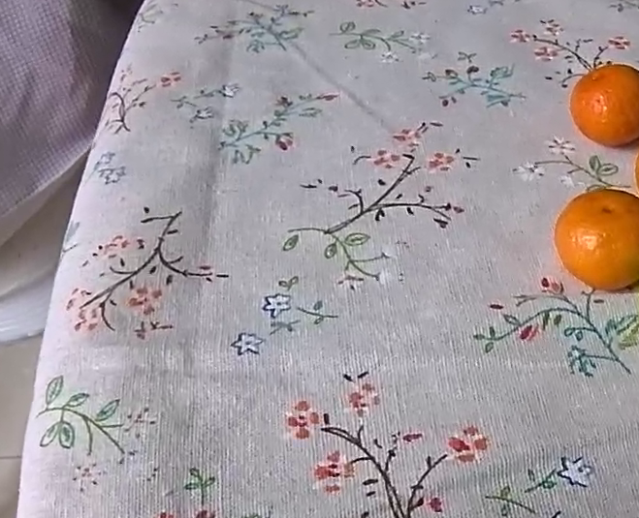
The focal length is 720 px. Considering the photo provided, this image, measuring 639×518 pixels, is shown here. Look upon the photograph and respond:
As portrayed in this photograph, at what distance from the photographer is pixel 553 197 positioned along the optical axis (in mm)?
250

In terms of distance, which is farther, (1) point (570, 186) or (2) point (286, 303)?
(1) point (570, 186)

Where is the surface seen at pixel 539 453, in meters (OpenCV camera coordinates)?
(0.059, 0.052, 0.183)

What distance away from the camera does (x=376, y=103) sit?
0.30 meters

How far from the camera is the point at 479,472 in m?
0.18

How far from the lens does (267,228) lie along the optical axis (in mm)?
256

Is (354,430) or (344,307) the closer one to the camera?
(354,430)

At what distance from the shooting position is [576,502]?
0.564 feet

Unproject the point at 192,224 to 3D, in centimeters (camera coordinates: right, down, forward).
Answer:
(-4.6, -1.3, 25.9)

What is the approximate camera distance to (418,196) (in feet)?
0.84

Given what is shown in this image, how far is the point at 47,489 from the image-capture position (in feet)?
0.63

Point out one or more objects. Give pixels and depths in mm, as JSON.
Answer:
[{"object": "table", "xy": [319, 218], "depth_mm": 255}]

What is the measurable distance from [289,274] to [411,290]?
4.1 centimetres

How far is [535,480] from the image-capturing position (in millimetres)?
178

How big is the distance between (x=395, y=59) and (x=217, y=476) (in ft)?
0.68

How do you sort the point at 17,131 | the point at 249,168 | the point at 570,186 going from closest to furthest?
the point at 570,186 < the point at 249,168 < the point at 17,131

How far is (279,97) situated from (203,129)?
36 mm

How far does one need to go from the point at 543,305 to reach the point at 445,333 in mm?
32
